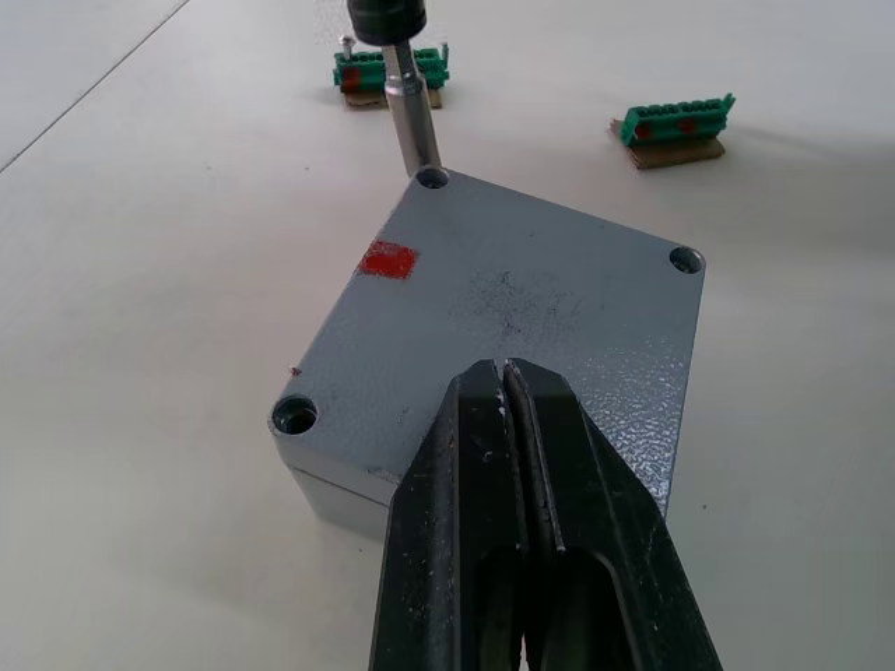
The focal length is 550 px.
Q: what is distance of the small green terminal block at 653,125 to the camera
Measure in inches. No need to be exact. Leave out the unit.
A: 9
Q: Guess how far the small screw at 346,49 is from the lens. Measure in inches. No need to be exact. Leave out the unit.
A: 10
